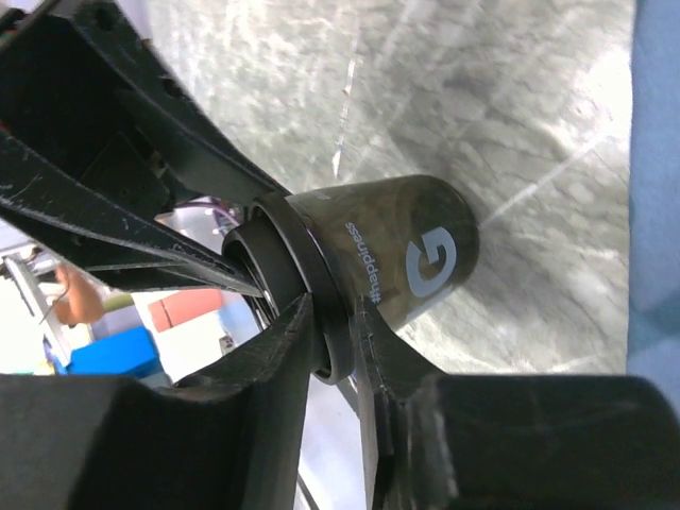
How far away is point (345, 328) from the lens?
0.16 m

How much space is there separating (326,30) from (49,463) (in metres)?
0.28

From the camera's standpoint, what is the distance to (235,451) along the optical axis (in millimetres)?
62

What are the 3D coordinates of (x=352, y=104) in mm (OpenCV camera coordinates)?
(2, -93, 263)

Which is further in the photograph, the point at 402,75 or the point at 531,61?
the point at 402,75

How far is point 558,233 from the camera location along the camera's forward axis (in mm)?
174

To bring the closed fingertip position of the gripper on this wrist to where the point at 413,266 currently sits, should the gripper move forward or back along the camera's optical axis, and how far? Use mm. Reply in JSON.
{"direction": "forward", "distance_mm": 32}

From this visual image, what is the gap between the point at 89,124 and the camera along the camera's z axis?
176mm

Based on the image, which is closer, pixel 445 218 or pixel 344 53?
pixel 445 218

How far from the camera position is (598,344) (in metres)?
0.17

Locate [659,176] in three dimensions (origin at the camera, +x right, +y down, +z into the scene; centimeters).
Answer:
(9.3, -2.3, 12.4)

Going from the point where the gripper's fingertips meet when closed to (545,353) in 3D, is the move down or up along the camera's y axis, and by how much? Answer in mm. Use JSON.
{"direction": "down", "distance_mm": 30}

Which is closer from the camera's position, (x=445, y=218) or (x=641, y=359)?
(x=641, y=359)

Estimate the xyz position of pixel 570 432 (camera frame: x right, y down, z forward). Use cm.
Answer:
(1.7, 1.4, 3.1)

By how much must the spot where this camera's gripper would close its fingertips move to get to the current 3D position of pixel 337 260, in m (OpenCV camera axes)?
(0.001, -0.015, 0.009)

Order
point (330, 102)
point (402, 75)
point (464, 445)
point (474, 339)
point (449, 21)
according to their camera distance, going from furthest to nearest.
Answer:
point (330, 102), point (474, 339), point (402, 75), point (449, 21), point (464, 445)

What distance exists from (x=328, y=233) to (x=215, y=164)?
71 millimetres

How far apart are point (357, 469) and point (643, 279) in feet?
1.43

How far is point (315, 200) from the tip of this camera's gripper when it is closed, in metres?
0.05

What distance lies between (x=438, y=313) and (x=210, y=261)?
0.15 m

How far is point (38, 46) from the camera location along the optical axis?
150 millimetres

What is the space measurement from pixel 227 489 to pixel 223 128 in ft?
1.56

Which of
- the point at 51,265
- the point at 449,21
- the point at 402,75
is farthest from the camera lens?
the point at 51,265

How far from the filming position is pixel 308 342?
0.15 m

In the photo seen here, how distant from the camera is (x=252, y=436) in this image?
0.236ft

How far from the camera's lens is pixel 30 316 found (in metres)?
0.89

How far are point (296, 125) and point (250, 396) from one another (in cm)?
29.3
